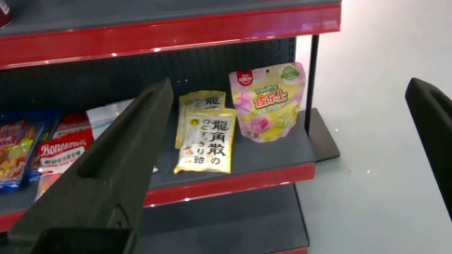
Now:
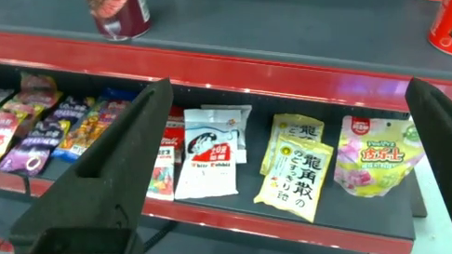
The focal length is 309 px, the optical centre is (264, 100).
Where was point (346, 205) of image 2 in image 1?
[256, 151]
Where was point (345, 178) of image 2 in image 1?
[249, 129]
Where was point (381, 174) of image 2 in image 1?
[276, 116]
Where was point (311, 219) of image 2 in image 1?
[228, 171]
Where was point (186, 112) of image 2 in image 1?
[89, 113]
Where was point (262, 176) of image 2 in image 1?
[178, 149]
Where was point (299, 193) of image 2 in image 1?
[213, 152]
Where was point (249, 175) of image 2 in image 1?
[166, 152]
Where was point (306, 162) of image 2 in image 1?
[214, 127]
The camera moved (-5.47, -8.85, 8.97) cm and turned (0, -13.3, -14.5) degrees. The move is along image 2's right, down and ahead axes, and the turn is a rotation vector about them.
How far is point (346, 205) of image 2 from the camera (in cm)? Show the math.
Match in image 1: (256, 151)
Lens distortion: small
Without the rotation = (256, 151) rotated by (0, 13.3, 14.5) degrees = (315, 157)
Disparity in y = 157 - 205 = -48 px
Pixels from centre = 157 - 100 = 57 px
Depth = (focal length * move down - pixels from centre * move ahead) / disparity = (309 * (-8.85) - 57 * 8.97) / (-48) = (-2734.65 - 511.29) / (-48) = -3245.94 / (-48) = 67.6 cm
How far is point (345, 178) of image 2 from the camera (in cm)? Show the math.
Match in image 1: (249, 129)
Lens distortion: small
Without the rotation = (249, 129) rotated by (0, 13.3, 14.5) degrees = (314, 134)
Disparity in y = 134 - 178 = -44 px
Pixels from centre = 134 - 100 = 34 px
Depth = (focal length * move down - pixels from centre * move ahead) / disparity = (309 * (-8.85) - 34 * 8.97) / (-44) = (-2734.65 - 304.98) / (-44) = -3039.63 / (-44) = 69.1 cm
